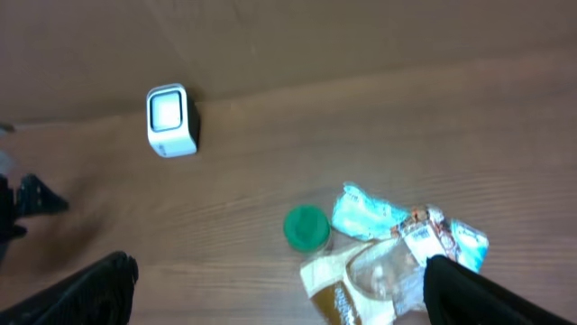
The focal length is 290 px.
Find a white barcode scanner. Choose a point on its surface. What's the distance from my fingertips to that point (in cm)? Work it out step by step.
Where the fingertips would meet: pixel (285, 268), depth ≈ 9.5 cm
White barcode scanner: pixel (173, 118), depth ≈ 58.9 cm
Ahead = object depth - fingertip depth = 58.9 - 9.5 = 49.4 cm
Right of the fingertips ≈ -22.6 cm
Down from the fingertips ≈ -12.1 cm
Straight-line distance = sqrt(ahead^2 + right^2 + down^2) = sqrt(49.4^2 + (-22.6)^2 + (-12.1)^2) = 55.7 cm
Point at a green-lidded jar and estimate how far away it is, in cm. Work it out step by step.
Position in the image: (307, 226)
Opposite edges: (307, 205), (307, 253)
Size in the image = 253 - 205 = 48 px
Actual size ≈ 6.6 cm
Depth = focal length * actual size / size in the image = 290 * 6.6 / 48 = 39.9 cm
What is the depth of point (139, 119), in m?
0.713
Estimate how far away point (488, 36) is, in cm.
55.2
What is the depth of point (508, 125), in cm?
50.9
